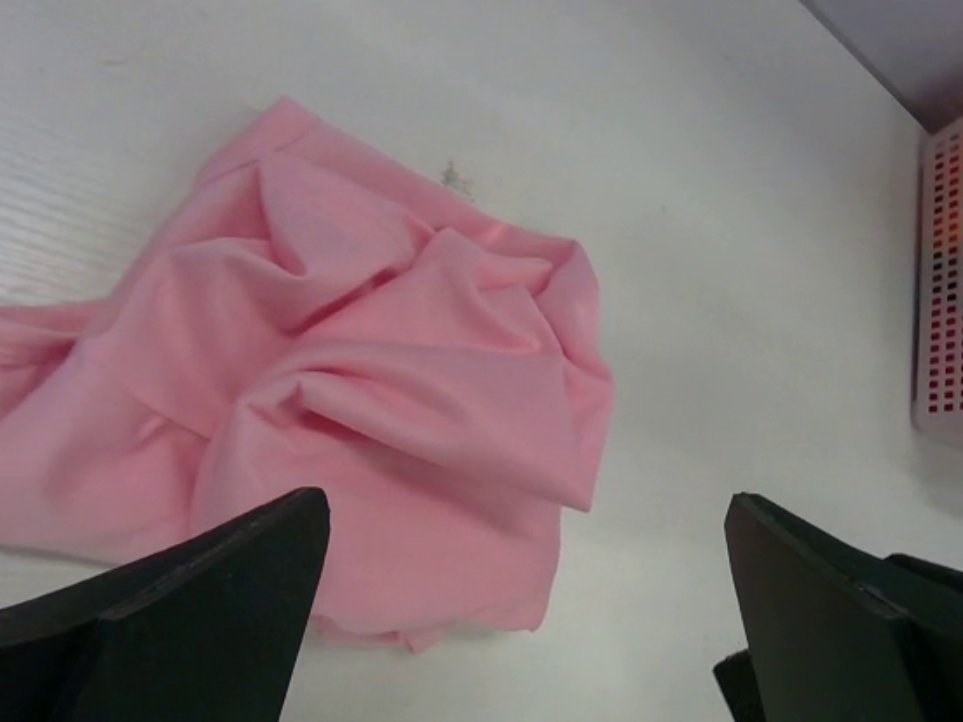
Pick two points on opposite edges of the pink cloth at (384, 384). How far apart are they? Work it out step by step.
Actual size ≈ 17.7 cm
Endpoints: (80, 303), (602, 443)
Size in the image = sqrt((602 - 80)^2 + (443 - 303)^2) = 540 px
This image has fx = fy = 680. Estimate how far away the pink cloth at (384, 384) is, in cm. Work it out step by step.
Depth = focal length * actual size / size in the image = 680 * 17.7 / 540 = 22.3 cm
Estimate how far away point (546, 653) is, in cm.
33.1
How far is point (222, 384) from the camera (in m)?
0.221
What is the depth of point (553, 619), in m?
0.335
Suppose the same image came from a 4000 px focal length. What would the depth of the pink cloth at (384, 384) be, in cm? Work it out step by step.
Depth = focal length * actual size / size in the image = 4000 * 17.7 / 540 = 131.1 cm
